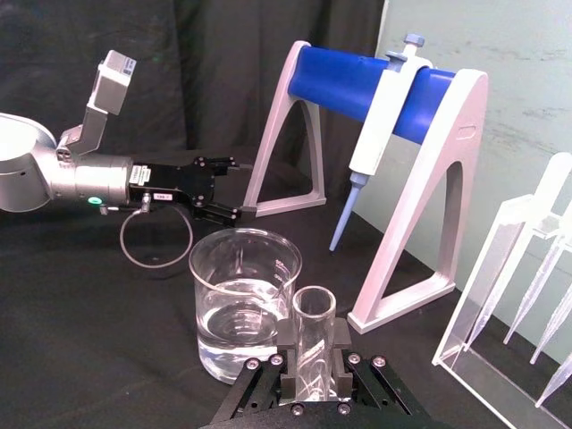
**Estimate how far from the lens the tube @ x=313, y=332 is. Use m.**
Looks like 0.14m.

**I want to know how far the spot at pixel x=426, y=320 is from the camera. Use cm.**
42cm from the camera.

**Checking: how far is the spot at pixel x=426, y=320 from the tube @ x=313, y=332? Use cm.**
roughly 34cm

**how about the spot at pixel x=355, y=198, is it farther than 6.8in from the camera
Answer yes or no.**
yes

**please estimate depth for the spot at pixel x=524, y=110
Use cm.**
It's roughly 63cm from the lens.

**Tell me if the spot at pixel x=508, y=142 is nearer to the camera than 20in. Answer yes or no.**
no

